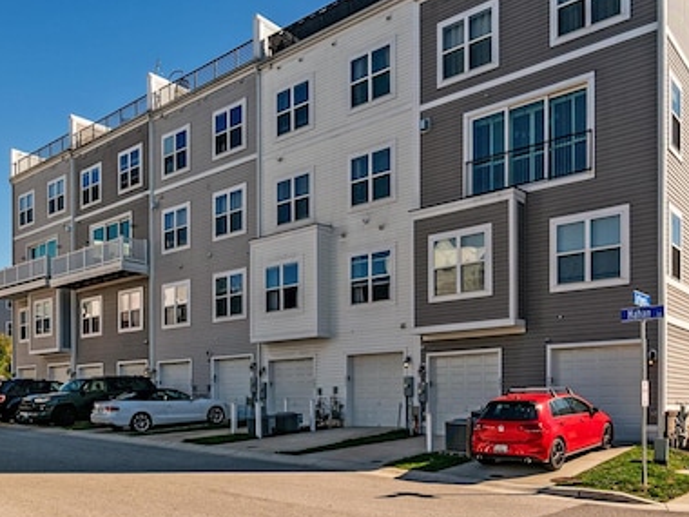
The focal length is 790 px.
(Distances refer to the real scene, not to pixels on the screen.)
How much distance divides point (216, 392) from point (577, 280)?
16478mm

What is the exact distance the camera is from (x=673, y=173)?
18922 millimetres

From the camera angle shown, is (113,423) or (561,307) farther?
(113,423)

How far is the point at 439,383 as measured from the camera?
22820 millimetres

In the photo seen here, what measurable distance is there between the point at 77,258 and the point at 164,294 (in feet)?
18.6

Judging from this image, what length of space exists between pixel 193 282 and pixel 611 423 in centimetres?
1932

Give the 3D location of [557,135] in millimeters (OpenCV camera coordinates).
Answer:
(5684, -3292, 20605)

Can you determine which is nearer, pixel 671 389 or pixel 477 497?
pixel 477 497

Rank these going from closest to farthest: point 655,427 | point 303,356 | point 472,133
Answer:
point 655,427 < point 472,133 < point 303,356

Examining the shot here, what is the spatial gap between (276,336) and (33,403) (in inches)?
389

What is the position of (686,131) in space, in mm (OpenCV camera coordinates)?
(9111, -3390, 20278)

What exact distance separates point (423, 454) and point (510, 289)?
5137mm

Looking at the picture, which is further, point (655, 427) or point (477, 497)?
point (655, 427)

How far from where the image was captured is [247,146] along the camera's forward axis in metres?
30.6

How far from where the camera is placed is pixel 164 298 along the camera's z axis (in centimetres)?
3434

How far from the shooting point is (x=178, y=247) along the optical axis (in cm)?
3378

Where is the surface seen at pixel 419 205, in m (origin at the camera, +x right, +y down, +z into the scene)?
(2.27, -1.58, 23.60)

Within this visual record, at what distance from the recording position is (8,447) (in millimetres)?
20950

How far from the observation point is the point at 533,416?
1497 cm

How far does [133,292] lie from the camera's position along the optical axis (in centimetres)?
3634

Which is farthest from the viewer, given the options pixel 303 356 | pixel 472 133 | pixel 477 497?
pixel 303 356

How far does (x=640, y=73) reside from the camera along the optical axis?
18801 millimetres

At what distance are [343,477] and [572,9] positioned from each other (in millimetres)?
13453
